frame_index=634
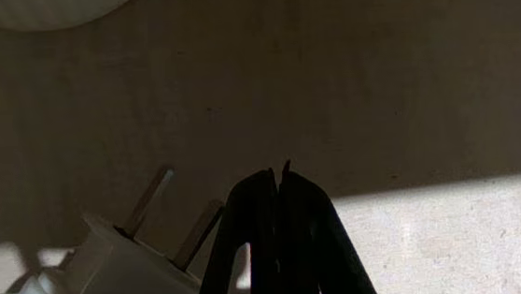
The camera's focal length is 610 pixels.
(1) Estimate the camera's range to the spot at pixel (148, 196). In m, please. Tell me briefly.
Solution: Around 0.182 meters.
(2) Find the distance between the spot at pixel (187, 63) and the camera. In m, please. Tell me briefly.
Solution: 0.192 meters, roughly.
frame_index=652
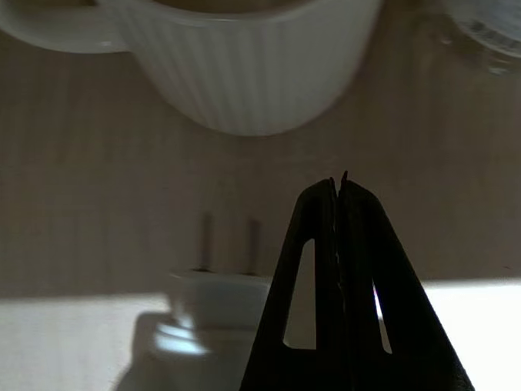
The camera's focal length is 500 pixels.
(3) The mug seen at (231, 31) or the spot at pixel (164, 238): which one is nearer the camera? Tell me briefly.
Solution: The mug seen at (231, 31) is closer.
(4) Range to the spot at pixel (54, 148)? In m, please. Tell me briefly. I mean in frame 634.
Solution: It's roughly 0.182 meters from the lens.
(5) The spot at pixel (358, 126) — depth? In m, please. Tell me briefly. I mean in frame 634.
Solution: 0.196 meters from the camera.
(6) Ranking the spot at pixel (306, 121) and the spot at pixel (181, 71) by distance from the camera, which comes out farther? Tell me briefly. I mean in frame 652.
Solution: It's the spot at pixel (306, 121).
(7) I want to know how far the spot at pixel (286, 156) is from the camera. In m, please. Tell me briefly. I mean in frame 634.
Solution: Maybe 0.191 meters.
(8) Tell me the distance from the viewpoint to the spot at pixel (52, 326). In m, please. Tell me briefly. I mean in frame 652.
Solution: Looks like 0.200 meters.
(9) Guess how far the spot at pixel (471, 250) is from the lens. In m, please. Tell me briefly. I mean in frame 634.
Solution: 0.193 meters from the camera.
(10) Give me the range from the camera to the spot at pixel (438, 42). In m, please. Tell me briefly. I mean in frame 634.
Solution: Roughly 0.204 meters from the viewpoint.
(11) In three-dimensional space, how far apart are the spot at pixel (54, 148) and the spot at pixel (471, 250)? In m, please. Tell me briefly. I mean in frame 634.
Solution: ~0.133 meters
